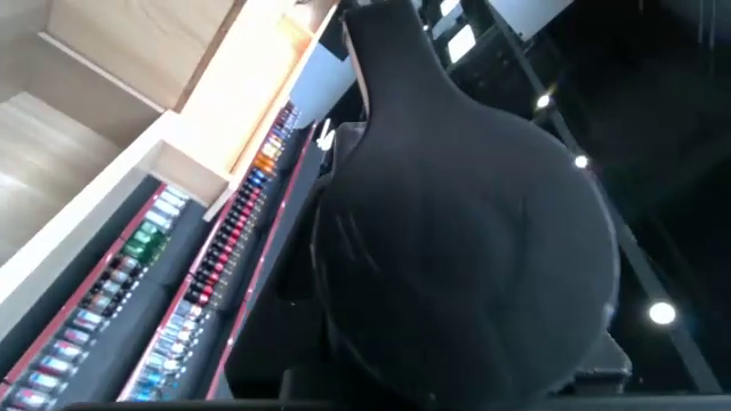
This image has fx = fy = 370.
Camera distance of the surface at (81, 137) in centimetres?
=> The camera sees the surface at (81, 137) at a depth of 73.9 cm.
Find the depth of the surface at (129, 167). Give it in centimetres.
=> The surface at (129, 167) lies at roughly 61.6 cm from the camera.
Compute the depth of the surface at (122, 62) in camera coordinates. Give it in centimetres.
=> From the viewpoint of this photo, the surface at (122, 62) is 69.9 cm away.
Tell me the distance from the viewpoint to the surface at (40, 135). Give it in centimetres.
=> From the lens, the surface at (40, 135) is about 68.8 cm away.
